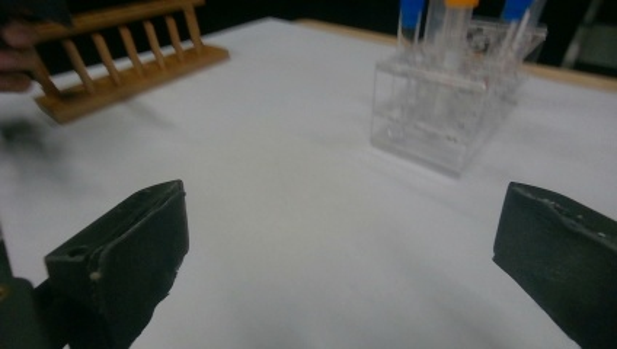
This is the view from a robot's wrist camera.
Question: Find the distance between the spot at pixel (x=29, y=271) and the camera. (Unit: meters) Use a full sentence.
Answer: Measured from the camera, the spot at pixel (x=29, y=271) is 0.193 m away.

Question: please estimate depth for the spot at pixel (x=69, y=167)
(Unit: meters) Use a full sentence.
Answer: The spot at pixel (x=69, y=167) lies at roughly 0.279 m from the camera.

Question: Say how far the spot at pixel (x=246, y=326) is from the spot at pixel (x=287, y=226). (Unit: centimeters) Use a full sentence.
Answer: From the spot at pixel (x=246, y=326) to the spot at pixel (x=287, y=226) it is 6.9 cm.

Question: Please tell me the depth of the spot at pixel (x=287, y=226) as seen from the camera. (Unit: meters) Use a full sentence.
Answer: The range from the camera to the spot at pixel (x=287, y=226) is 0.212 m.

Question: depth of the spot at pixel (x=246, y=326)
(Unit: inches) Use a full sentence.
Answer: From the lens, the spot at pixel (x=246, y=326) is about 6.3 in away.

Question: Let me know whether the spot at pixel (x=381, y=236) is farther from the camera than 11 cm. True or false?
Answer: True.

